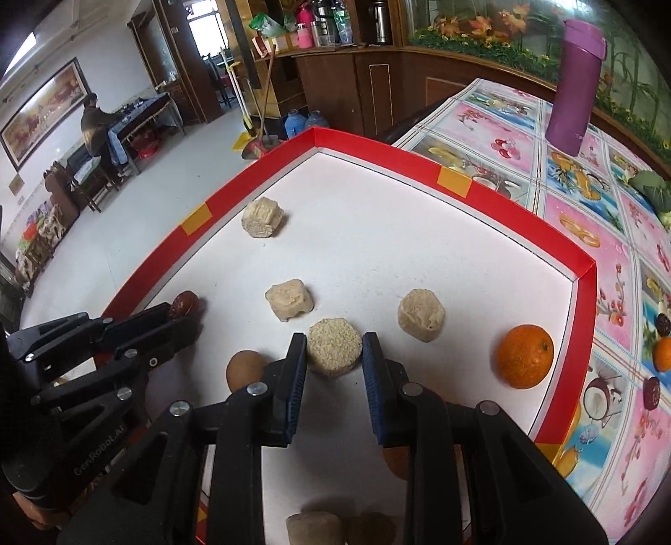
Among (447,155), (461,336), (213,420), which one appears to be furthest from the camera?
(447,155)

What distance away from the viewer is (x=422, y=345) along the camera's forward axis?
12.6 centimetres

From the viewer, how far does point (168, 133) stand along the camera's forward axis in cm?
280.6

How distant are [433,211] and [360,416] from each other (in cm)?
14.3

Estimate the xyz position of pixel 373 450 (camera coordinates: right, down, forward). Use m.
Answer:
(0.019, 0.082, 0.101)

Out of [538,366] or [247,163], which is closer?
[538,366]

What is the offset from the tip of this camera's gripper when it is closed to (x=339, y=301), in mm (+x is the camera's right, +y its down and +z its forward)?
(3, -22, 15)

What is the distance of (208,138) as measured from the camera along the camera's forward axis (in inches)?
91.76

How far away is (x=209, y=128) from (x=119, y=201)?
4.581ft

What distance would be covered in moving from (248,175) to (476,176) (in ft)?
0.675

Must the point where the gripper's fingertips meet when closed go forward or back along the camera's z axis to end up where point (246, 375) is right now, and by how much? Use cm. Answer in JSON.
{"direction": "back", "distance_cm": 2.1}

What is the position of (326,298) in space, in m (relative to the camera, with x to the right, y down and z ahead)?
(-0.003, 0.013, 0.146)

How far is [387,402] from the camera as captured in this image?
73 millimetres

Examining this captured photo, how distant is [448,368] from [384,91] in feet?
4.750

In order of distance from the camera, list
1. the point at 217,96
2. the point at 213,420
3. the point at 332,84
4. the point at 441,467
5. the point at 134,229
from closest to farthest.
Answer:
the point at 441,467 < the point at 213,420 < the point at 332,84 < the point at 134,229 < the point at 217,96

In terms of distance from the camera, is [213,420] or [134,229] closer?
[213,420]

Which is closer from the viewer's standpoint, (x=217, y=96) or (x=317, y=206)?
(x=317, y=206)

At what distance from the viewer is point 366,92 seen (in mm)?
1115

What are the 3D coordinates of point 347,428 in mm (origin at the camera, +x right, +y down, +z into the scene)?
(7, 73, 108)

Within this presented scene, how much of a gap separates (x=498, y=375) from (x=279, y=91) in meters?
2.080

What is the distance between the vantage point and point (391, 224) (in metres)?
0.170

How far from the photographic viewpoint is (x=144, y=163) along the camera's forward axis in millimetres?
2506

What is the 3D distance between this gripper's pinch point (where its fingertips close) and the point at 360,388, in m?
0.025

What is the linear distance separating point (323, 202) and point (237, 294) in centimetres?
9.2

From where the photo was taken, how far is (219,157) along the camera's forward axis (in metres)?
1.968

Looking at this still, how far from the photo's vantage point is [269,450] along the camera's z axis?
10.6cm

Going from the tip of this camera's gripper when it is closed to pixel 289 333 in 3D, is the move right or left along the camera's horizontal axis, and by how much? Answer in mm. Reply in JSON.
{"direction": "left", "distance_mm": 25}
